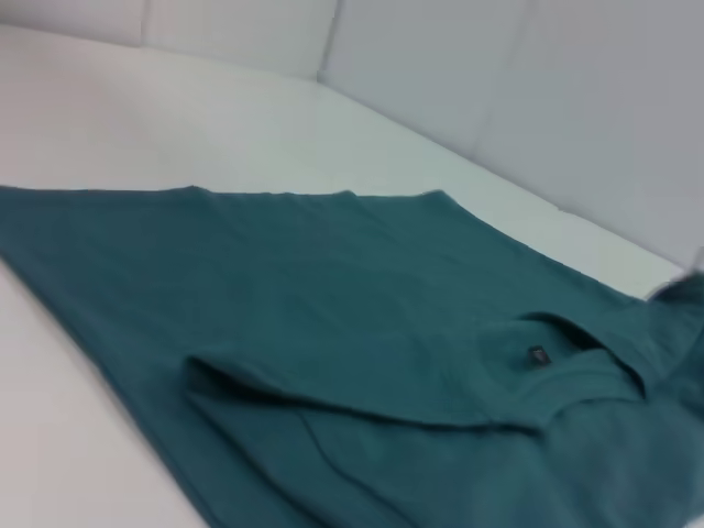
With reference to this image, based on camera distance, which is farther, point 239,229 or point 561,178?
point 561,178

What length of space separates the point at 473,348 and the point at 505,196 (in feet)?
1.834

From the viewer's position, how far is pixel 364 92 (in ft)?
4.260

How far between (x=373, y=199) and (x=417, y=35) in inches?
23.16

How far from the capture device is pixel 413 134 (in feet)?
3.895

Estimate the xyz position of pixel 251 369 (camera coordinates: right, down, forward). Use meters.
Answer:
(-0.046, 0.050, 0.332)

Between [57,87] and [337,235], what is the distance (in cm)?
38.3

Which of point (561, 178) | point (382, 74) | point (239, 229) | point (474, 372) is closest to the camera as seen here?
point (474, 372)

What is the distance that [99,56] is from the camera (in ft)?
3.098

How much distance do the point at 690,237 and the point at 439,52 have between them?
0.521 meters

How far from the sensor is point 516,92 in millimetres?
1078

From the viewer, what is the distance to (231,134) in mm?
796

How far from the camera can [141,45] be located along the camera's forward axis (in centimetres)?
108.8

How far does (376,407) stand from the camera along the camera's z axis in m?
0.356

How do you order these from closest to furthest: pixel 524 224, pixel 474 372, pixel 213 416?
1. pixel 213 416
2. pixel 474 372
3. pixel 524 224

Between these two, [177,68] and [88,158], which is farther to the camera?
[177,68]

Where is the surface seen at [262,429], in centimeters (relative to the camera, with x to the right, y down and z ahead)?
(-3.8, 7.4, 30.7)

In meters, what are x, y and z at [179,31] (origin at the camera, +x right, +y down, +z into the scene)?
(-0.273, -0.393, 1.118)

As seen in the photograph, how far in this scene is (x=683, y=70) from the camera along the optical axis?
2.954 feet

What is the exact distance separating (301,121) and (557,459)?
2.375 ft

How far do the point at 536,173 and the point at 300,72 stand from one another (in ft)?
1.731

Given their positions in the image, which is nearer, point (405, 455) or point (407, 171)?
point (405, 455)

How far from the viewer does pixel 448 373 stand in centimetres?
41.6
